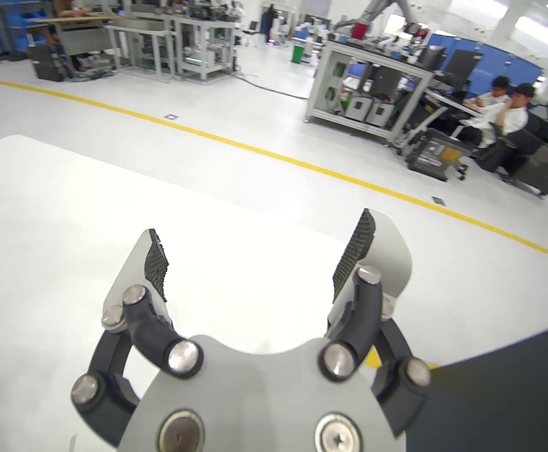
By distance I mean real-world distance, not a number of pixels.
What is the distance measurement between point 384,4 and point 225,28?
8.931 feet

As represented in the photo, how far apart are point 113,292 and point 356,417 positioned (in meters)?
0.09

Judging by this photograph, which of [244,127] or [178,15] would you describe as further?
[178,15]

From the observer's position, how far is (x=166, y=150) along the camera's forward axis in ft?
6.04

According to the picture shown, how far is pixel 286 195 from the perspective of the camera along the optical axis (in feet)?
5.25

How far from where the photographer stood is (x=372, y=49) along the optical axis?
86.94 inches

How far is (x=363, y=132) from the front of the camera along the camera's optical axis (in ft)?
9.34

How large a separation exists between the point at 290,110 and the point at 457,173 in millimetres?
2361

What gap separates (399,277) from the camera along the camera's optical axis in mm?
84

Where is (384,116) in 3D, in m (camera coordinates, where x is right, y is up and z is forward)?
(1.508, 1.303, 2.451)

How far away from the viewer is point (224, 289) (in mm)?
333

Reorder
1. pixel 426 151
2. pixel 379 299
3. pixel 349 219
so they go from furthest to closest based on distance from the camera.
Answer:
pixel 426 151
pixel 349 219
pixel 379 299

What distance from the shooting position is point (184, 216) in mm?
427

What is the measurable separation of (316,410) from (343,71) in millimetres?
3120

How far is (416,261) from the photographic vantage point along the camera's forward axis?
4.391 feet

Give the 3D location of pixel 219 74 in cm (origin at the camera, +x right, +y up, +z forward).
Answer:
(-83.4, 282.4, 386.6)

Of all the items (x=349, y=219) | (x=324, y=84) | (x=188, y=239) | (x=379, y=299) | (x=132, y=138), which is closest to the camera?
(x=379, y=299)

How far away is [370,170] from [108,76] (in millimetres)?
4094

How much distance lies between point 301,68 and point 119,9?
433.4cm

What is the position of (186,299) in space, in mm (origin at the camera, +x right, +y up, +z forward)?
(-117, -119, 313)

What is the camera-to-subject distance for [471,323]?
1.08 m

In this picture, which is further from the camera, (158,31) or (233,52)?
(233,52)

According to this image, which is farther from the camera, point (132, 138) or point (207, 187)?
point (132, 138)
